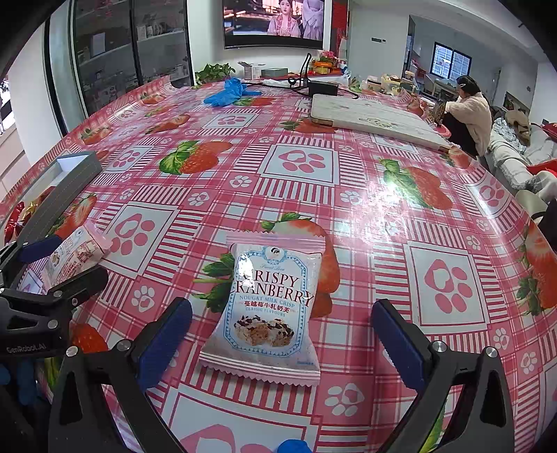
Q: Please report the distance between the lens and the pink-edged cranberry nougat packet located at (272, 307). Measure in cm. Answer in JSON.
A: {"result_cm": 9.5}
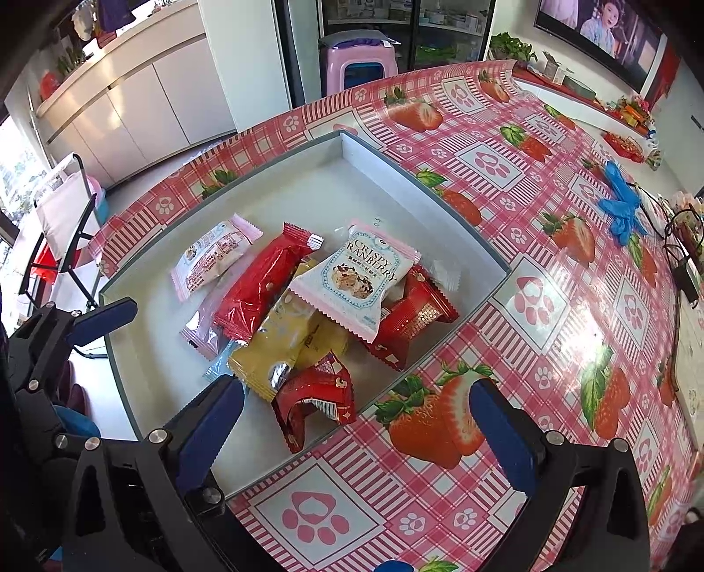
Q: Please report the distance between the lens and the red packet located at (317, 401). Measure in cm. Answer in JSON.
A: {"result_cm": 13.4}
